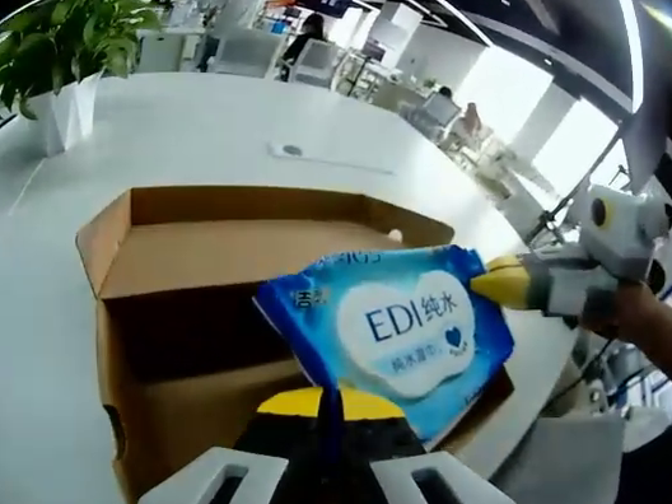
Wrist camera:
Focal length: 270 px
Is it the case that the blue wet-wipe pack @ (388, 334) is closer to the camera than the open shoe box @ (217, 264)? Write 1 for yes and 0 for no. 1
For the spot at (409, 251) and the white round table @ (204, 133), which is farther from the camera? It would be the white round table @ (204, 133).
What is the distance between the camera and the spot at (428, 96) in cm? Maybe 270.8cm.
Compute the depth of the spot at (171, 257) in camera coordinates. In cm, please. Approximately 17.2cm.
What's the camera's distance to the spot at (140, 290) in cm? The depth is 12.5cm.
